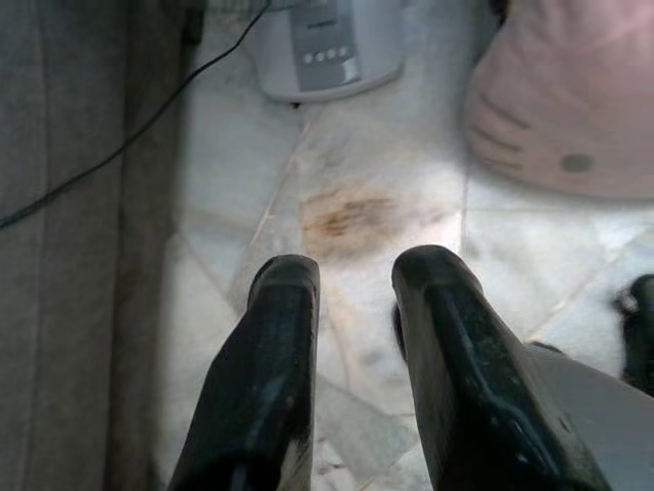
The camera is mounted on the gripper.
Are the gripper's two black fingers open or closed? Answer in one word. Open
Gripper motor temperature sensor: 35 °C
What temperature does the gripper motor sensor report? 35 °C
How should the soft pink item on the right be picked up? Close the gripper gently on a fold of its fabric and lift it slowly.
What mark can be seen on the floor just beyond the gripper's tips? There is a rusty brown stain on the pale floor.
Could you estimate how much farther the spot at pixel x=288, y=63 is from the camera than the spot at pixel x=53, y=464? Around 21.9 centimetres, I think.
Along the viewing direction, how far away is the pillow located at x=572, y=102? Around 41.2 centimetres.
